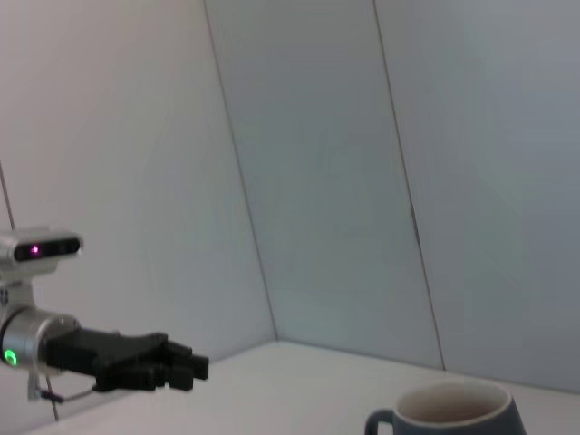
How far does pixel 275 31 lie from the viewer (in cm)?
84.8

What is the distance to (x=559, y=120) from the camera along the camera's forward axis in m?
0.51

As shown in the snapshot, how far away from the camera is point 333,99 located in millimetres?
761

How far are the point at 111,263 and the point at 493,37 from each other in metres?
0.64

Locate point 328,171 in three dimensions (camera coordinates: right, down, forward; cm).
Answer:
(4.7, -6.8, 79.7)

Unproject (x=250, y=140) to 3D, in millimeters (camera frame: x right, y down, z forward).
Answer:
(-80, -138, 957)

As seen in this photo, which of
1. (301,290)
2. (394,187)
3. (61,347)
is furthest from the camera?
(301,290)

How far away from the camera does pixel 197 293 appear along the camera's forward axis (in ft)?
3.08

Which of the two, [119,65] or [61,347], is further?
[119,65]

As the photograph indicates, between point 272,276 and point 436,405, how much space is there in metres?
0.59

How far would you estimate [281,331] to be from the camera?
98.6cm

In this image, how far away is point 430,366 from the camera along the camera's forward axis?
699 mm

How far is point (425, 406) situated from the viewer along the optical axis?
1.331 feet

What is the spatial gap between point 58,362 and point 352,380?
37.9cm

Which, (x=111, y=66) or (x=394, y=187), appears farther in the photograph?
(x=111, y=66)

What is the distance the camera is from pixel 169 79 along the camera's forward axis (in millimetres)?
951

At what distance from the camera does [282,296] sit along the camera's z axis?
37.92 inches

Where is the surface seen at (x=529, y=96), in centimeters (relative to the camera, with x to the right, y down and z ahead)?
(22.5, -11.8, 53.3)

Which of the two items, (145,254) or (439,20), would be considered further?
(145,254)

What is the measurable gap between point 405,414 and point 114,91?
2.359 ft

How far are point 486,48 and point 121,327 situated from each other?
0.66 meters

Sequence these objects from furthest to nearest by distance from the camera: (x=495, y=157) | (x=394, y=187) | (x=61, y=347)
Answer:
(x=394, y=187)
(x=495, y=157)
(x=61, y=347)

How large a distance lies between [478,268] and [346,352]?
0.30 m
